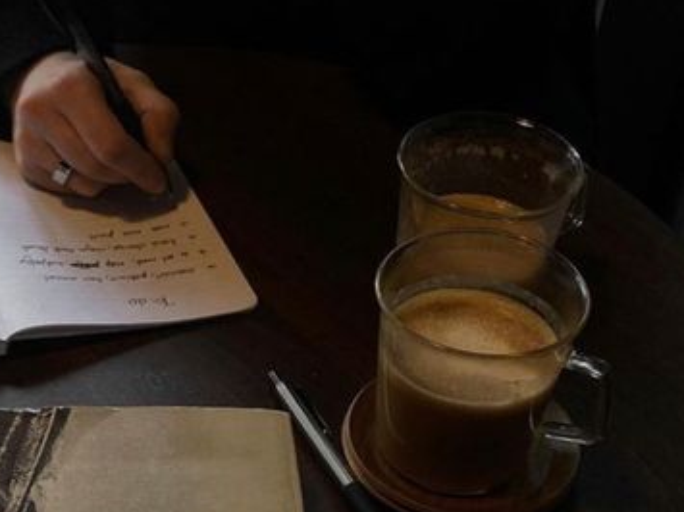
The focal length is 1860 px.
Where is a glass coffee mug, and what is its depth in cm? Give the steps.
Pixel: (478, 360)
Edges: (465, 493), (492, 231)
Span in the image = √((492 - 465)² + (493 - 231)²) = 263 px
Physical span ≈ 9.4 cm
Distance = focal length · physical span / span in the image = 1860 · 9.4 / 263 = 66.5 cm
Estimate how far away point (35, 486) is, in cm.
64.8
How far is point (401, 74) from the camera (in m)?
0.911
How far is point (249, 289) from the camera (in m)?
0.774
